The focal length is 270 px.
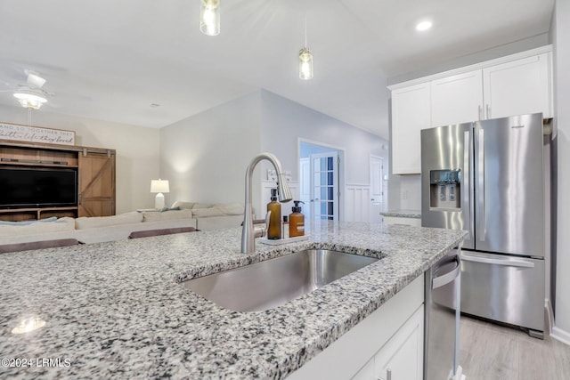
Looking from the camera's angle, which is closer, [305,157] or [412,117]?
[412,117]

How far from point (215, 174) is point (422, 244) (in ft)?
13.5

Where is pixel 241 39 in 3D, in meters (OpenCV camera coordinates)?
(-0.43, -1.50, 2.72)

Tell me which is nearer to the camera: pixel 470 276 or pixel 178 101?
pixel 470 276

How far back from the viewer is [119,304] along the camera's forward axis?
1.82 feet

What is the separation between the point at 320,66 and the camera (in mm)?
3289

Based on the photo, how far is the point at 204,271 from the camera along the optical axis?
844 mm

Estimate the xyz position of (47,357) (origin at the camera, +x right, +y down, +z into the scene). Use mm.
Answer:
(-323, 228, 372)

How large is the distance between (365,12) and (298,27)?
592 millimetres

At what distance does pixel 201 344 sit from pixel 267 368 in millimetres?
114

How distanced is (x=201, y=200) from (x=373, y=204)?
4050mm

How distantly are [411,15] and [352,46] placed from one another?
657 mm

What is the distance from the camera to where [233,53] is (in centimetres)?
301

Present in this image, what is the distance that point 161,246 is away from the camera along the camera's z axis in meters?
1.14

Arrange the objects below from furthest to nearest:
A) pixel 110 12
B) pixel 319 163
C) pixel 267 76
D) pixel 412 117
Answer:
pixel 319 163
pixel 267 76
pixel 412 117
pixel 110 12

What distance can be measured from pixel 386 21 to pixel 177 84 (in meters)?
2.85

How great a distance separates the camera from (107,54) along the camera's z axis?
3068 mm

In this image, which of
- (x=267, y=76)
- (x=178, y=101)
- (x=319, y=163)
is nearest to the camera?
(x=267, y=76)

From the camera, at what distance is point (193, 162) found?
540 centimetres

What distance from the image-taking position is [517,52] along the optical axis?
2.68m

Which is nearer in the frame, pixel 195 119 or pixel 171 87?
pixel 171 87

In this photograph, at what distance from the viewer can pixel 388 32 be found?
8.43ft

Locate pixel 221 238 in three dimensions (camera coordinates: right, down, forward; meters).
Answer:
(-0.30, 0.23, 1.30)
